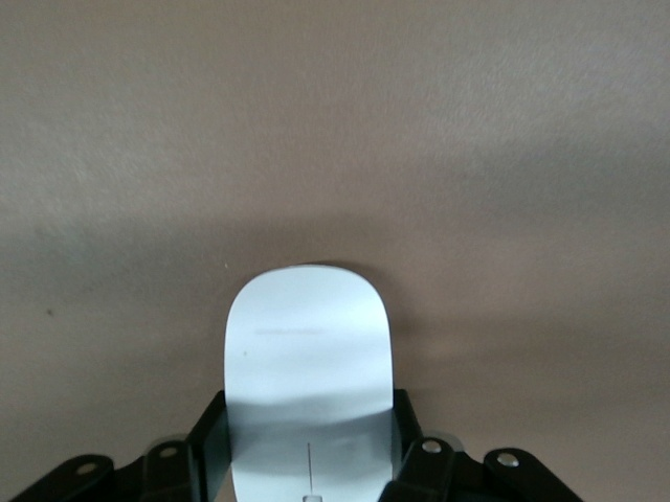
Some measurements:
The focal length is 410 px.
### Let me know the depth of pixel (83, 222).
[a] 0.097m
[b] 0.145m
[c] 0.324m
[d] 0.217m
[b] 0.145m

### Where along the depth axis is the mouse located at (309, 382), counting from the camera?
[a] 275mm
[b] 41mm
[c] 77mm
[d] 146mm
[d] 146mm

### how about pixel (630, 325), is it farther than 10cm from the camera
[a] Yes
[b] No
[a] Yes

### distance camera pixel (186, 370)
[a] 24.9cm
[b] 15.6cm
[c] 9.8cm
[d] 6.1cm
[b] 15.6cm

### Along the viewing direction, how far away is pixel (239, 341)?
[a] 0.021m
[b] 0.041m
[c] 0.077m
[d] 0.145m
[d] 0.145m

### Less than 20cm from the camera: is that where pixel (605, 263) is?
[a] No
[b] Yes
[b] Yes

